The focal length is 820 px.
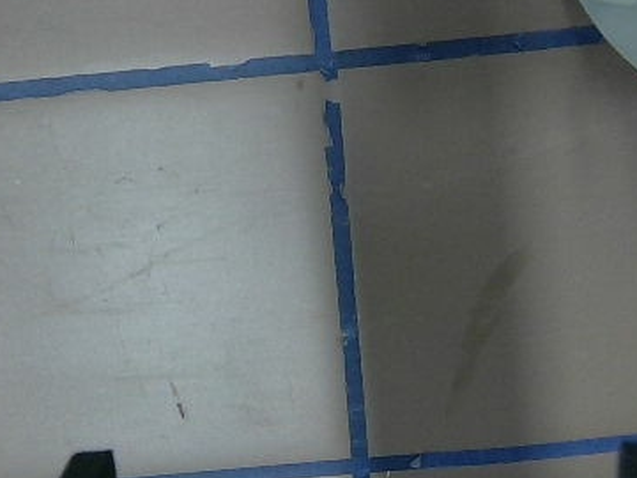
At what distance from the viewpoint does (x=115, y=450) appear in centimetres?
49.4

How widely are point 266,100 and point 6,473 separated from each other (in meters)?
0.27

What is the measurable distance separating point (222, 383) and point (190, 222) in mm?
98

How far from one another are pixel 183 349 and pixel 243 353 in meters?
0.04

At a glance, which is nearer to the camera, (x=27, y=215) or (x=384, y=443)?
(x=27, y=215)

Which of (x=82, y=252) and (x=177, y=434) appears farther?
(x=177, y=434)

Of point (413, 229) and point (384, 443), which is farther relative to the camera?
point (384, 443)

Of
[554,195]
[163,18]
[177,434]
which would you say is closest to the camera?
[163,18]

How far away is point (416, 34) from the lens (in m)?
0.43

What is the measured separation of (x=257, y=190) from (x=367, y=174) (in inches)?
2.43

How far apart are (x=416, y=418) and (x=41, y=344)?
0.22 m

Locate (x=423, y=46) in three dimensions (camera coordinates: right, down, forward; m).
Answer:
(0.057, -0.104, 0.436)

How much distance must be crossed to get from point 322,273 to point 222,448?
0.402 ft

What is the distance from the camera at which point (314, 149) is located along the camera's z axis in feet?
1.47

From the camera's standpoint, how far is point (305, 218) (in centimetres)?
45.9

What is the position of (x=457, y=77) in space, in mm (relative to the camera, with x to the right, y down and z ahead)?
(75, -88, 441)

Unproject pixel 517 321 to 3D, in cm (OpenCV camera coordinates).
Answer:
(11.4, 4.7, 47.7)

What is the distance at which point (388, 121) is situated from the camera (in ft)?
1.46

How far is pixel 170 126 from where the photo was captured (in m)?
0.45

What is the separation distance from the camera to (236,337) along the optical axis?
0.48 m

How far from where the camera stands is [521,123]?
0.45 metres

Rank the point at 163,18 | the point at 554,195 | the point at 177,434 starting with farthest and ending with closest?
the point at 177,434
the point at 554,195
the point at 163,18

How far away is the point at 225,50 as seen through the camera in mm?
434
